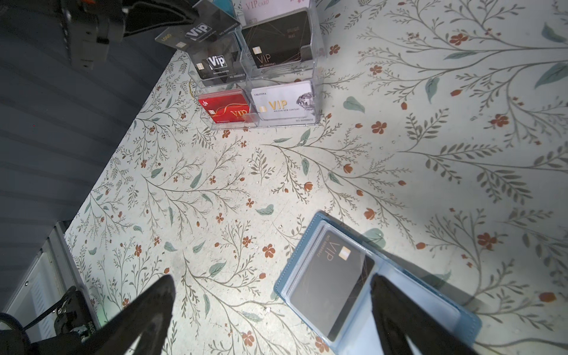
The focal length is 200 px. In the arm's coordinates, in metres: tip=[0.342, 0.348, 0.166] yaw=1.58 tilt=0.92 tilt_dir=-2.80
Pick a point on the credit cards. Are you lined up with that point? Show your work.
Credit cards: pixel (331, 276)
Where the gripper would land if lowered straight down: (323, 270)
Error right in the picture: about 0.008 m
Error up in the picture: about -0.005 m
Picture right, in the arm's axes = (cos(yaw), sin(yaw)) = (cos(1.58), sin(1.58)) = (-0.009, 1.000)
Picture up, in the arm's axes = (-sin(yaw), cos(yaw)) = (-1.000, -0.009)
Move = error right * picture right + error up * picture up = 0.008 * (-0.009, 1.000) + (-0.005) * (-1.000, -0.009) = (0.005, 0.008) m
Goal = tip + move = (0.342, 0.348) + (0.005, 0.008) = (0.347, 0.356) m
Distance to move = sqrt(0.005^2 + 0.008^2) = 0.009 m
Lined up (within 0.02 m)? 0.009 < 0.02, so yes
